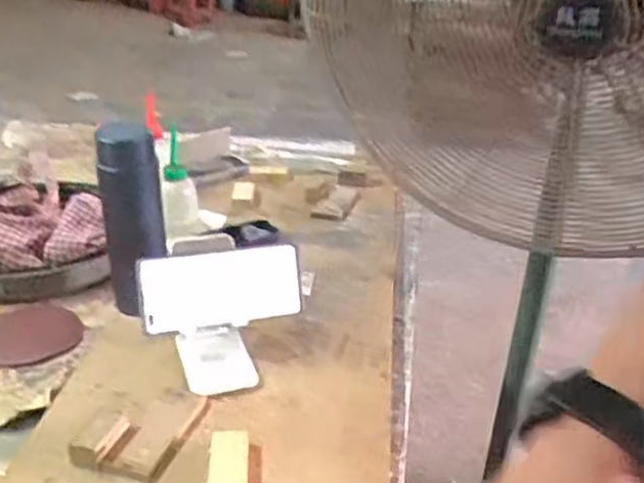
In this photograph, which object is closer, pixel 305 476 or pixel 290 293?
pixel 305 476

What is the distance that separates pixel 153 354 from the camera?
30.35 inches

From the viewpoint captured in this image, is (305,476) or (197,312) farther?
(197,312)

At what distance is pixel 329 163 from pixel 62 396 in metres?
0.731

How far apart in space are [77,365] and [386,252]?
437mm

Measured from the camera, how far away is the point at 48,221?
36.06 inches

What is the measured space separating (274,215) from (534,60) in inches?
23.60

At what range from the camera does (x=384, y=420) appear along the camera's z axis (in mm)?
694

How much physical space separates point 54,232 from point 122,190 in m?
0.165

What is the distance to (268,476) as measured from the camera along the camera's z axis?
1.970 ft

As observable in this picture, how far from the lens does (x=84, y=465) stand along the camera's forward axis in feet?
1.973

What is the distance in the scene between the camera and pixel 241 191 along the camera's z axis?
1.138 meters

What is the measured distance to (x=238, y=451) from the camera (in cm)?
61.5

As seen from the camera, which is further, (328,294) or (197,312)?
(328,294)

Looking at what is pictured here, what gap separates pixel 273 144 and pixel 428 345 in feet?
1.720

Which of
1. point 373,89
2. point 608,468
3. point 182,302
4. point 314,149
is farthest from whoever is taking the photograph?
point 314,149

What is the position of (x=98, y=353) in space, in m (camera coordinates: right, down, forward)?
(-0.240, 0.121, 0.777)

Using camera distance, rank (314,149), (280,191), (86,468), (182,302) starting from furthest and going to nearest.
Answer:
(314,149), (280,191), (182,302), (86,468)

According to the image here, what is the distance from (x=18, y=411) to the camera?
684 millimetres

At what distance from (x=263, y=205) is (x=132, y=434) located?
1.778 ft

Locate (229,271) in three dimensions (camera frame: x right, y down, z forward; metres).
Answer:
(-0.094, 0.031, 0.735)

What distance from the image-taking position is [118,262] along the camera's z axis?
2.743 feet

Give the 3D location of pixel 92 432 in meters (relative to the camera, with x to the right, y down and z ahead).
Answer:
(-0.199, 0.166, 0.627)
